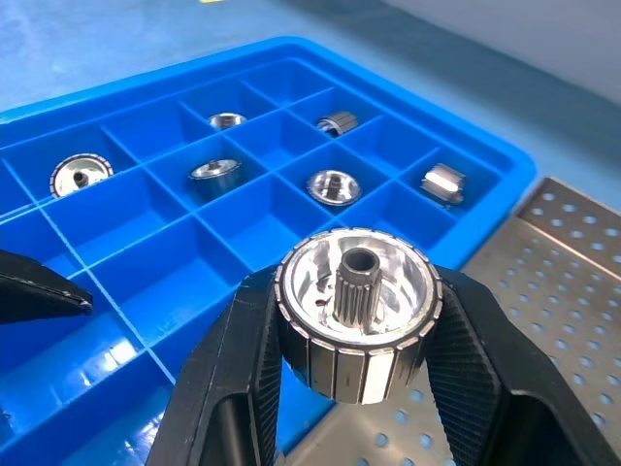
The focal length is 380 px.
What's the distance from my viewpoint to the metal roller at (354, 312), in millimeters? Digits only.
77
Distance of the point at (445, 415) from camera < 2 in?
No
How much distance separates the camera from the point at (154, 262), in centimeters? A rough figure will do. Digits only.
21
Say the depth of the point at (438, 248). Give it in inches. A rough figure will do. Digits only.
8
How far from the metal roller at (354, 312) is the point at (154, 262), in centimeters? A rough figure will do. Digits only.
16
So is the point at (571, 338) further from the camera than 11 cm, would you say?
Yes
